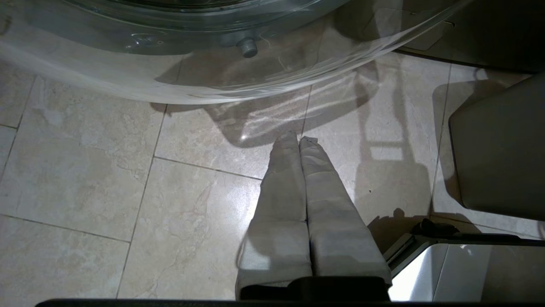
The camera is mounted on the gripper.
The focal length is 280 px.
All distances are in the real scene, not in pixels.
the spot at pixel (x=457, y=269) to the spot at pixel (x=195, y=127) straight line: 586 millimetres
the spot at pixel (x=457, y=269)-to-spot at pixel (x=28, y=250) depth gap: 256 millimetres
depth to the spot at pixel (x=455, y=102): 689 millimetres
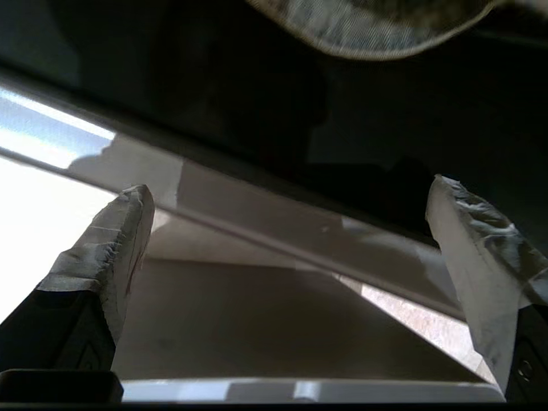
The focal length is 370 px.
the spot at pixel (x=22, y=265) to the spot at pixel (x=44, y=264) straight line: 26 millimetres
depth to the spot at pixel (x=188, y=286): 377 millimetres
